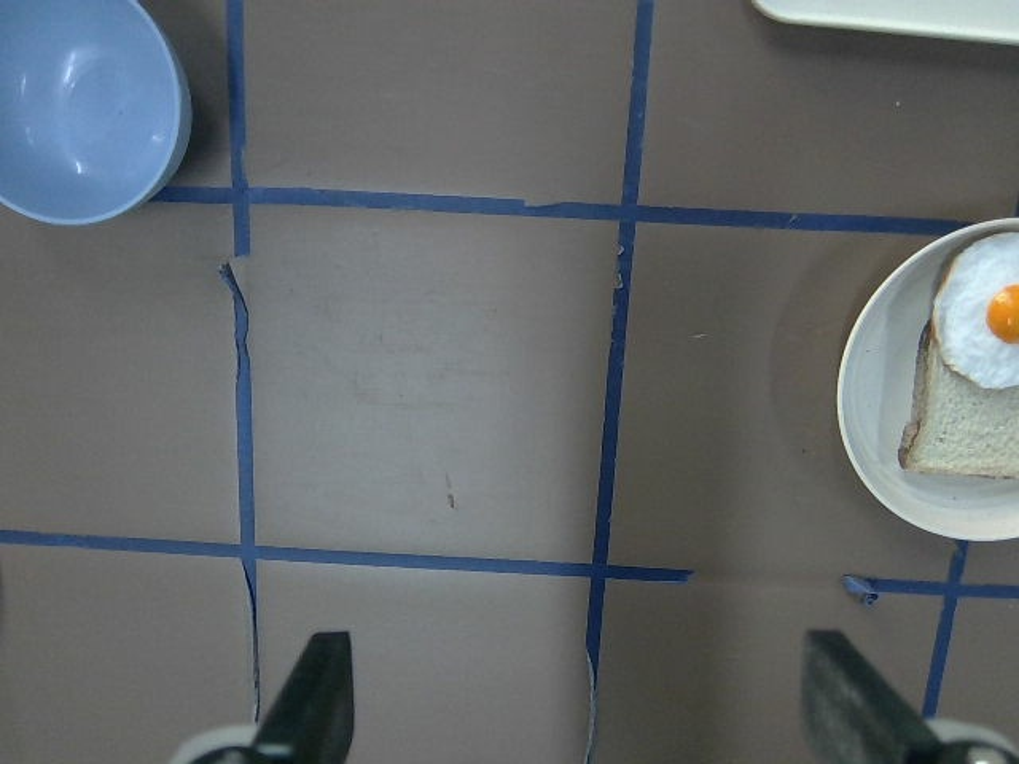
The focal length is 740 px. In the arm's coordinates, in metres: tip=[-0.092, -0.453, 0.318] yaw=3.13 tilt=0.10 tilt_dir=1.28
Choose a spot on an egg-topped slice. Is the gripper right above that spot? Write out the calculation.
Egg-topped slice: at (978, 295)
Going straight down, the gripper lands at: (546, 373)
Error right in the picture ≈ 0.254 m
Error up in the picture ≈ 0.051 m
Picture right, in the arm's axes = (cos(yaw), sin(yaw)) = (cos(3.13), sin(3.13)) = (-1.000, 0.012)
Picture up, in the arm's axes = (-sin(yaw), cos(yaw)) = (-0.012, -1.000)
Move = error right × picture right + error up × picture up = 0.254 × (-1.000, 0.012) + 0.051 × (-0.012, -1.000) = (-0.255, -0.048) m
New position = tip + move = (-0.092, -0.453) + (-0.255, -0.048) = (-0.347, -0.501) m
Distance to move = √((-0.255)² + (-0.048)²) = 0.259 m
Lined up (within 0.02 m)? 0.259 ≥ 0.02, so no
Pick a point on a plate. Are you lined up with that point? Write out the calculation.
Plate: at (957, 508)
Going straight down, the gripper lands at: (546, 373)
Error right in the picture ≈ 0.269 m
Error up in the picture ≈ -0.090 m
Picture right, in the arm's axes = (cos(yaw), sin(yaw)) = (cos(3.13), sin(3.13)) = (-1.000, 0.012)
Picture up, in the arm's axes = (-sin(yaw), cos(yaw)) = (-0.012, -1.000)
Move = error right × picture right + error up × picture up = 0.269 × (-1.000, 0.012) + (-0.090) × (-0.012, -1.000) = (-0.268, 0.093) m
New position = tip + move = (-0.092, -0.453) + (-0.268, 0.093) = (-0.360, -0.360) m
Distance to move = √((-0.268)² + 0.093²) = 0.284 m
Lined up (within 0.02 m)? 0.284 ≥ 0.02, so no
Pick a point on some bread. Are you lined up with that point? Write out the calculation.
Bread: at (960, 430)
Going straight down, the gripper lands at: (546, 373)
Error right in the picture ≈ 0.258 m
Error up in the picture ≈ -0.034 m
Picture right, in the arm's axes = (cos(yaw), sin(yaw)) = (cos(3.13), sin(3.13)) = (-1.000, 0.012)
Picture up, in the arm's axes = (-sin(yaw), cos(yaw)) = (-0.012, -1.000)
Move = error right × picture right + error up × picture up = 0.258 × (-1.000, 0.012) + (-0.034) × (-0.012, -1.000) = (-0.258, 0.037) m
New position = tip + move = (-0.092, -0.453) + (-0.258, 0.037) = (-0.350, -0.416) m
Distance to move = √((-0.258)² + 0.037²) = 0.261 m
Lined up (within 0.02 m)? 0.261 ≥ 0.02, so no
